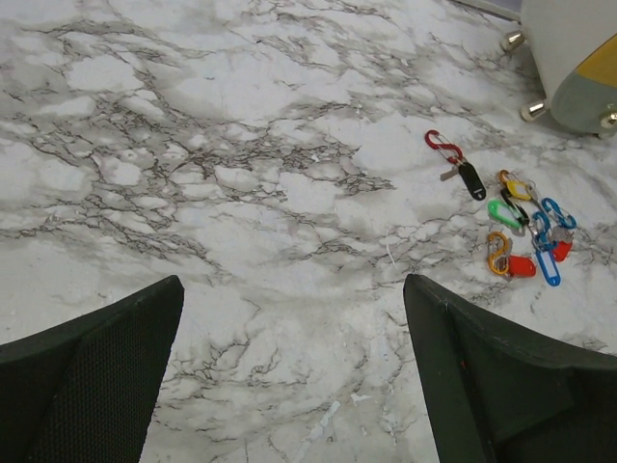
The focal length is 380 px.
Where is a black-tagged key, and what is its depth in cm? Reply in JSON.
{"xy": [476, 188], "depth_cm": 43.7}
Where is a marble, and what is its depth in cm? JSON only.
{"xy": [229, 145], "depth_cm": 34.8}
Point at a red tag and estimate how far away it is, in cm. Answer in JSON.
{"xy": [560, 253], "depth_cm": 44.7}
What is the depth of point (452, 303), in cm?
10.8
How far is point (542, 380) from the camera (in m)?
0.063
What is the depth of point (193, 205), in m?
0.317
